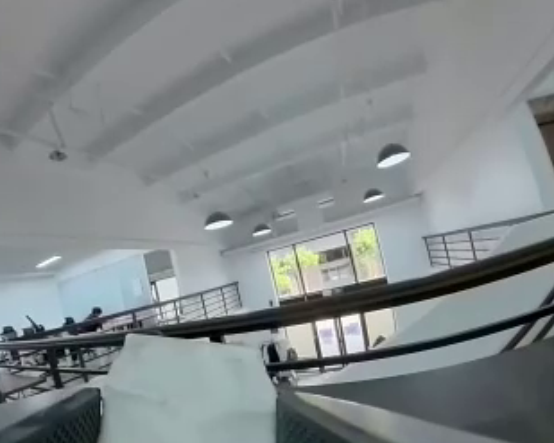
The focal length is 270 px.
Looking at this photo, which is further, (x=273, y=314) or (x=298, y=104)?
(x=298, y=104)

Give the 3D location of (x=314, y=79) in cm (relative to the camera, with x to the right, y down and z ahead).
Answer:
(66.3, -220.8, 427.5)

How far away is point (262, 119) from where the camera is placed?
4.861 meters

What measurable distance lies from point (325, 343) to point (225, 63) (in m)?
8.504

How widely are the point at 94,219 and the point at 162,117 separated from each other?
6.772 ft

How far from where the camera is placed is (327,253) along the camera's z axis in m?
7.488

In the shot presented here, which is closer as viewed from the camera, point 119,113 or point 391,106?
point 119,113

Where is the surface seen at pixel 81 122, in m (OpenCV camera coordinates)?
(-2.684, -1.557, 3.197)

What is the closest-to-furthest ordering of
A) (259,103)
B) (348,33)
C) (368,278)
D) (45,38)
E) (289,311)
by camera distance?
(289,311) → (45,38) → (348,33) → (259,103) → (368,278)

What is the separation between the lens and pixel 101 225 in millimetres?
4001

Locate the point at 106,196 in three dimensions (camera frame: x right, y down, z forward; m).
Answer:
(-2.998, -0.546, 4.255)

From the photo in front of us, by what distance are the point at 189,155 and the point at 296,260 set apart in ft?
12.980

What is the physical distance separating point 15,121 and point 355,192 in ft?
23.985

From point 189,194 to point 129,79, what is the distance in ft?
11.971

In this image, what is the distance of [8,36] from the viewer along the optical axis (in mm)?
1514

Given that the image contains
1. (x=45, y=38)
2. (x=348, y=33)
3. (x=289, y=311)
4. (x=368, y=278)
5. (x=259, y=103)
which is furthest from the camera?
(x=368, y=278)

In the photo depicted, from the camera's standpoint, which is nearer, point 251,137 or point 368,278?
point 251,137

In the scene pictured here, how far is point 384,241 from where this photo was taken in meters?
7.328

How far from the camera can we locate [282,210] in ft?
24.729

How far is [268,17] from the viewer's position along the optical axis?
289.9 cm

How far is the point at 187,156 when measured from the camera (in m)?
5.150

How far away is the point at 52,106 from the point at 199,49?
74.54 inches

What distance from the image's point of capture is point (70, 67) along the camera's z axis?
2225 mm
